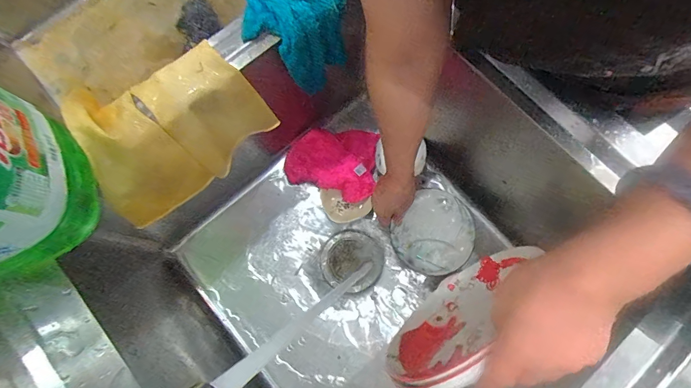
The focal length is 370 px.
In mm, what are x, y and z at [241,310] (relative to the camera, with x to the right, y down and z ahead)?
(-181, 204, 645)

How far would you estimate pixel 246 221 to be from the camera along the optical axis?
2.259 ft

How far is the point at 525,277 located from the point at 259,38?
1.292 ft

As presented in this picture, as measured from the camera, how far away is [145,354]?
407mm

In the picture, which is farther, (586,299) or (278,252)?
(278,252)

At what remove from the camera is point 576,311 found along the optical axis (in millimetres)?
242

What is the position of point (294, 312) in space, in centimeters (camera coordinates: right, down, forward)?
(-8.9, 20.9, 64.7)

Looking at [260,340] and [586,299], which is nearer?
[586,299]

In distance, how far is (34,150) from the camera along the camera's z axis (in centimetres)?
32.1

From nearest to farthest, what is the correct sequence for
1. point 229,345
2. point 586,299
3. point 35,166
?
point 586,299 → point 35,166 → point 229,345

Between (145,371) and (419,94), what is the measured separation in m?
0.425

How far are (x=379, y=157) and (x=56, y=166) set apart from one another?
1.597ft

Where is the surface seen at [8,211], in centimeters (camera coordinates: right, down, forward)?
(-26.5, 1.4, 29.0)

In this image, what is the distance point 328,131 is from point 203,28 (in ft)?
1.191

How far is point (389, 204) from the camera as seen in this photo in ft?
1.904

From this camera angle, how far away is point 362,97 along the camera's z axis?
73.1 centimetres

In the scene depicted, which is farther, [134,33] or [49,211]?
[134,33]

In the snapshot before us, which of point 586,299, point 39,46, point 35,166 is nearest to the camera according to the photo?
point 586,299

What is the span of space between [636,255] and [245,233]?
581 mm

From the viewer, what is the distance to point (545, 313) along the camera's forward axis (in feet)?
0.813

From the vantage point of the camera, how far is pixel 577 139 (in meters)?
0.429

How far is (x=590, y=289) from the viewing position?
241mm

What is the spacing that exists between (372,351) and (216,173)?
15.35 inches
